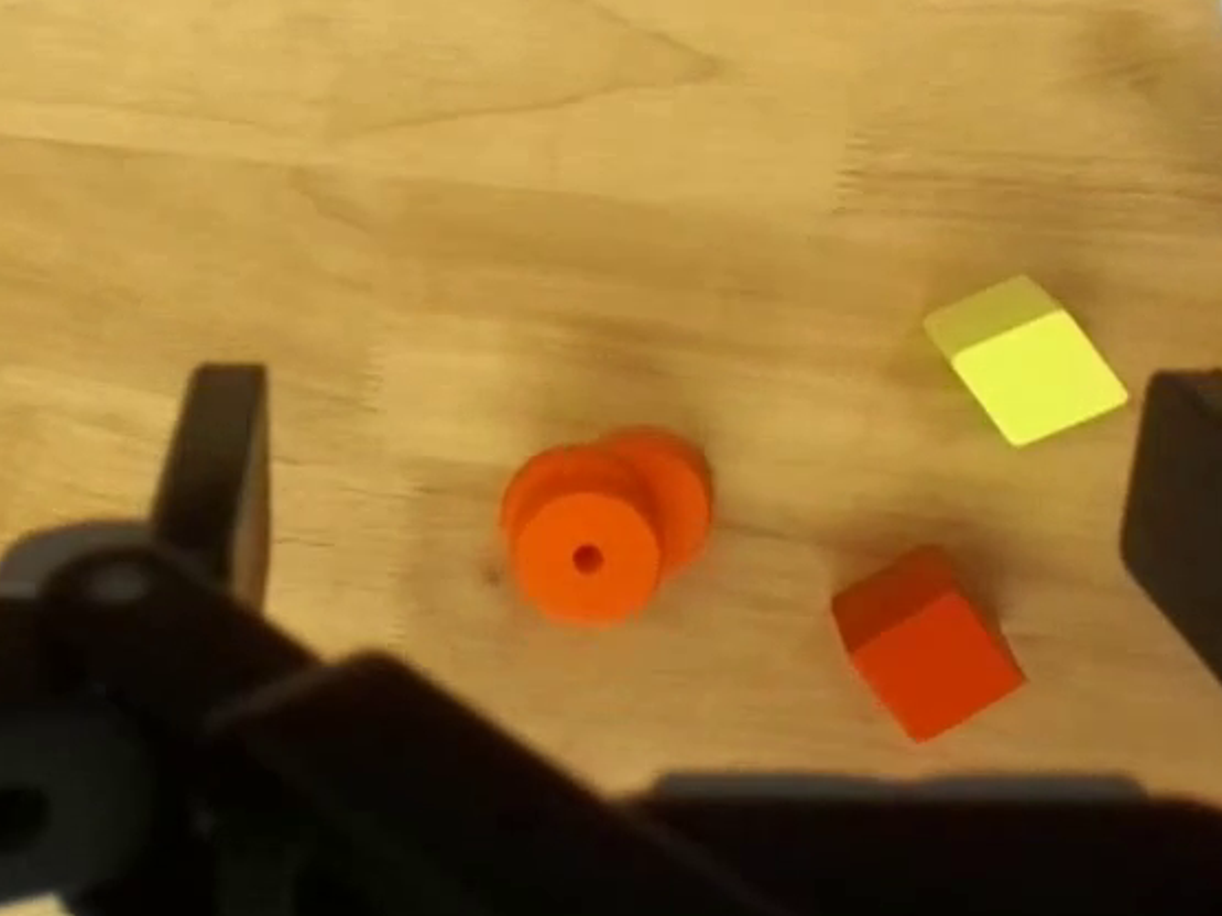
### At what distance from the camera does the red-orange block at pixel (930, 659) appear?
approximately 0.403 m

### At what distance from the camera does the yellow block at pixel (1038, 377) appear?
approximately 0.380 m

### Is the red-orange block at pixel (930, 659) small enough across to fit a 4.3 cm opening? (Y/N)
Y

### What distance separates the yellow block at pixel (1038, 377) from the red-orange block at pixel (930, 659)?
approximately 0.078 m

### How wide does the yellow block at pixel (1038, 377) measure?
approximately 0.029 m

